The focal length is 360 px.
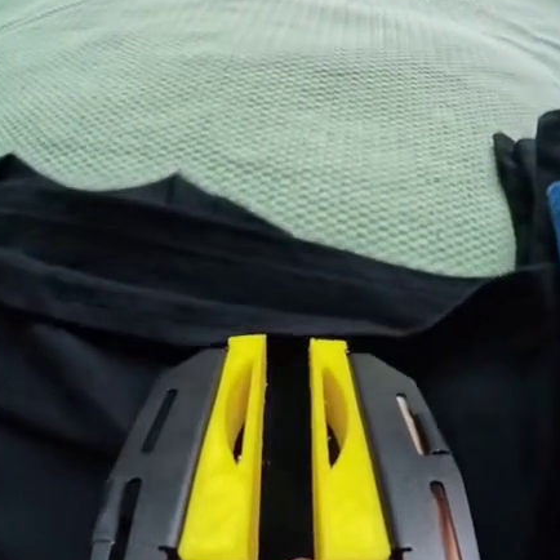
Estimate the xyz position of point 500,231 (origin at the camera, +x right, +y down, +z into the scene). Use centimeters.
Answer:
(14.4, -3.8, 21.4)

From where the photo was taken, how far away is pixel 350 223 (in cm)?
20.6

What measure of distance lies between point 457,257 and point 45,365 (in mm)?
239

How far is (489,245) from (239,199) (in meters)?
0.157

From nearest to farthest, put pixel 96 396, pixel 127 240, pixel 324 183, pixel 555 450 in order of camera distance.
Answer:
pixel 555 450 < pixel 96 396 < pixel 127 240 < pixel 324 183

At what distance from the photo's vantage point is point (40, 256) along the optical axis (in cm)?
18.2

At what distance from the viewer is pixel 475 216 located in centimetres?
21.8

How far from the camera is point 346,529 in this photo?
5.6cm

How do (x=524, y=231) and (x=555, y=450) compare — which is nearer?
(x=555, y=450)

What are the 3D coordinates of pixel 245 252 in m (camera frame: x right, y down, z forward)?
(-0.017, -0.015, 0.186)

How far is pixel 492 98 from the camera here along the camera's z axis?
0.918 ft

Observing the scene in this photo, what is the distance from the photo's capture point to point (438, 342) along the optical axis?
0.160 meters

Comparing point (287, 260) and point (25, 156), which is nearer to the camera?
point (287, 260)

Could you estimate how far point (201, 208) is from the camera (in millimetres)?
196

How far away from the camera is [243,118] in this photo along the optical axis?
23.9 cm

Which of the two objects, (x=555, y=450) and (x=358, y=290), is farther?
(x=358, y=290)

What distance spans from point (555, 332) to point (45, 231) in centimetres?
26.9

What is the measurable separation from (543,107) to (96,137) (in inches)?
15.73

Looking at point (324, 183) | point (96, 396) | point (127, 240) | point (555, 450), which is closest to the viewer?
point (555, 450)

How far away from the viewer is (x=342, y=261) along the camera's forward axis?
0.615ft

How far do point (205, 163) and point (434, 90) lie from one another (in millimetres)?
201

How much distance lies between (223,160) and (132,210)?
0.068 meters

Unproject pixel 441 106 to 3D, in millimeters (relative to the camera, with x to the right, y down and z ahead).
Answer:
(128, -147, 267)
